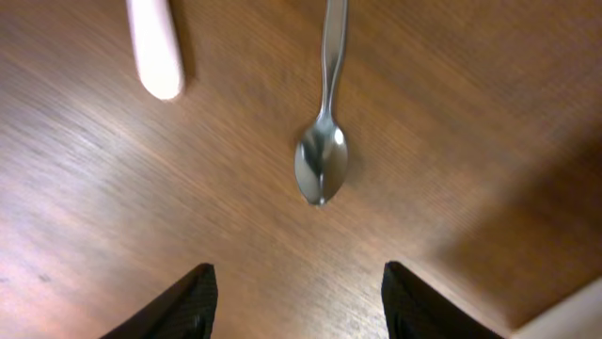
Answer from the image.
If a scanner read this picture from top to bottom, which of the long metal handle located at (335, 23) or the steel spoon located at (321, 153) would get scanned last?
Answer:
the steel spoon
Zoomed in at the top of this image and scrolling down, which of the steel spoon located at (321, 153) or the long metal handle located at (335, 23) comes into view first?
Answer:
the long metal handle
